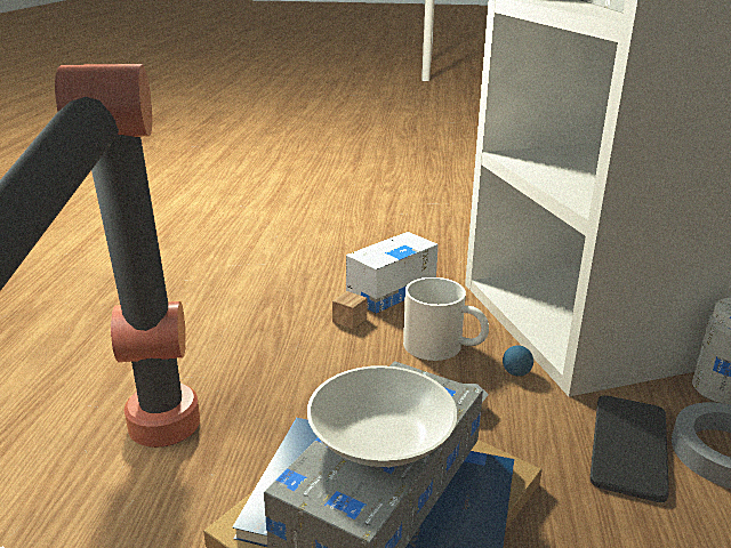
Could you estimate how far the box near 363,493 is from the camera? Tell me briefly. 534 millimetres, roughly.
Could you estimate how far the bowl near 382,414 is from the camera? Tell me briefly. 614 millimetres, roughly.
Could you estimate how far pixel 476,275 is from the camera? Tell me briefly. 1031 millimetres, roughly.
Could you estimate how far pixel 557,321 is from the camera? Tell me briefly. 925 millimetres, roughly.
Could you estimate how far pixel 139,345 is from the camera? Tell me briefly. 672 millimetres, roughly.
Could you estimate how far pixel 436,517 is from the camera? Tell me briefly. 594 millimetres, roughly.
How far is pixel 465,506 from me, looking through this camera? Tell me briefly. That's 606 millimetres.
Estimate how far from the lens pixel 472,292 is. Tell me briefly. It's 1033 millimetres away.
